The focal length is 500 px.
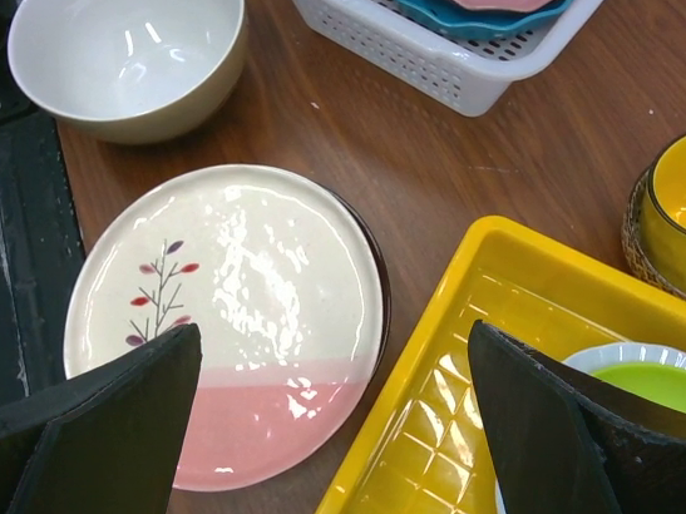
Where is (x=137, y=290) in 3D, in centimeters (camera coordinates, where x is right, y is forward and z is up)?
(-13.7, 32.5, -2.2)

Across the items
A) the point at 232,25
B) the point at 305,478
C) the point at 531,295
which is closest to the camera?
the point at 305,478

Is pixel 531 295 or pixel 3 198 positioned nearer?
pixel 531 295

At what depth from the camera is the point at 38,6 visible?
392mm

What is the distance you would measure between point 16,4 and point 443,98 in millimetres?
450

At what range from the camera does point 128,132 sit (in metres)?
0.357

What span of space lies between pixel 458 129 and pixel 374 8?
12.7cm

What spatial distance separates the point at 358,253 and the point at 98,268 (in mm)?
176

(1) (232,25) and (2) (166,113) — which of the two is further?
(1) (232,25)

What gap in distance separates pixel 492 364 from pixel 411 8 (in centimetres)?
39.4

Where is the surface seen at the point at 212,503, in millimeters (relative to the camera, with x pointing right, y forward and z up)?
(-90, 330, -170)

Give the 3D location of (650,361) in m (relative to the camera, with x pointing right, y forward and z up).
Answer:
(0.191, 0.303, -0.065)

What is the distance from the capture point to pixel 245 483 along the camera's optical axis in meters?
0.269

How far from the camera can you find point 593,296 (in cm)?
32.4

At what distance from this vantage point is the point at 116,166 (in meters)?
0.433

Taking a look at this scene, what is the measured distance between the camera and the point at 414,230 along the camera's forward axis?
392 mm

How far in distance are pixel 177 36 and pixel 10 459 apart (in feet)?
1.452

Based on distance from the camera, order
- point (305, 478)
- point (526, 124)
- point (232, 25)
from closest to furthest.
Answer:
point (305, 478) → point (232, 25) → point (526, 124)

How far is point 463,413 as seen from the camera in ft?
1.110

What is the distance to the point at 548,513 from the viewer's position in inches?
3.60

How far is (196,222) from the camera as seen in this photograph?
33.7 centimetres

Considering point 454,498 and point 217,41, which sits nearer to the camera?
point 454,498

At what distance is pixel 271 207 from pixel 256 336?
0.287 ft
